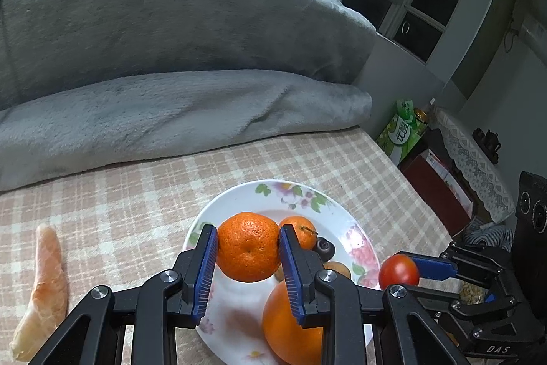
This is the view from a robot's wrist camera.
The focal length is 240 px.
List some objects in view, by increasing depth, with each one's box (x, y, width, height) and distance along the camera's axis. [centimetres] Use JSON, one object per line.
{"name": "large orange fruit", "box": [216, 212, 64, 70], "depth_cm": 11.5}
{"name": "brown round fruit", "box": [324, 261, 27, 18], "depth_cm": 18.3}
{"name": "large orange fruit", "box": [279, 216, 38, 34], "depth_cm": 18.9}
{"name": "dark purple fruit", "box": [313, 237, 22, 26], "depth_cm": 19.5}
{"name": "green plastic package", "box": [376, 100, 50, 65], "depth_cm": 63.0}

